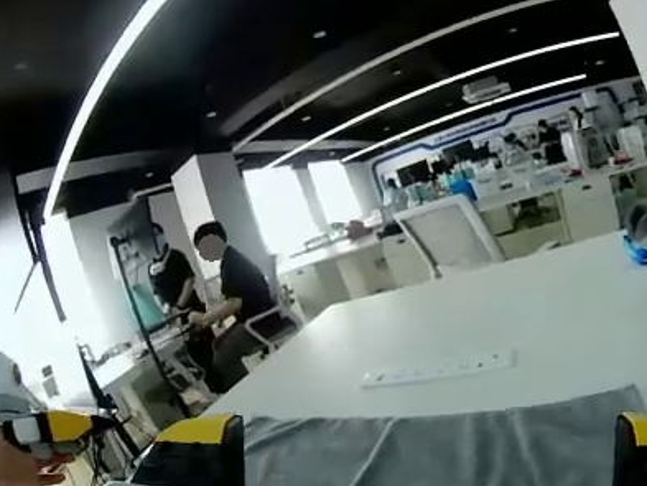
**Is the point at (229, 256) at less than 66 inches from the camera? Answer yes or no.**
no

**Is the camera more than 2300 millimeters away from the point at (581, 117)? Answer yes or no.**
yes

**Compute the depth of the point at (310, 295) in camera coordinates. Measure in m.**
Depth: 3.690 meters.

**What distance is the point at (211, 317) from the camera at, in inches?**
91.9 inches, roughly.

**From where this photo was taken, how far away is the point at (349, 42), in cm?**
Roughly 345.4 centimeters from the viewpoint.

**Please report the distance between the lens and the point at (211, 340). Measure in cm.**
The camera is 266.9 centimeters from the point at (211, 340).

